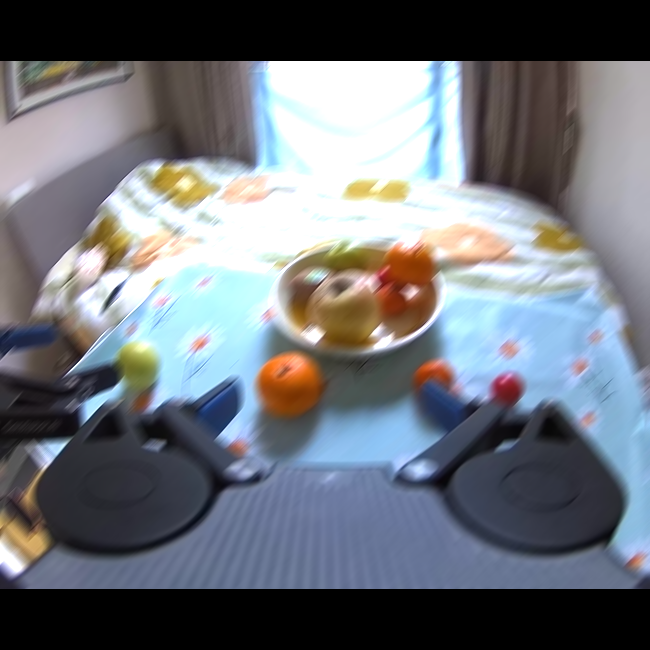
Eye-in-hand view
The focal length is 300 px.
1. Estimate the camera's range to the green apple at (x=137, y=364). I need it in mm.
271
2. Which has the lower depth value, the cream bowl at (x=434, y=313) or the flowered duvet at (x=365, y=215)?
cream bowl
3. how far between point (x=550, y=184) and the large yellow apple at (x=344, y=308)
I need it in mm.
1455
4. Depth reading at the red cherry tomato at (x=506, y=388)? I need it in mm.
237
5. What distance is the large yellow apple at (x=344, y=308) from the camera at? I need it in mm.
277
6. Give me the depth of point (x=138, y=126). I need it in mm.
1220
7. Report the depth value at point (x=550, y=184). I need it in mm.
1075
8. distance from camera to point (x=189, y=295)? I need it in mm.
419
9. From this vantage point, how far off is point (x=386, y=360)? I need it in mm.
304
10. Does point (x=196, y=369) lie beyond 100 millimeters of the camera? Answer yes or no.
Yes.
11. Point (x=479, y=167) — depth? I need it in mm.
1248
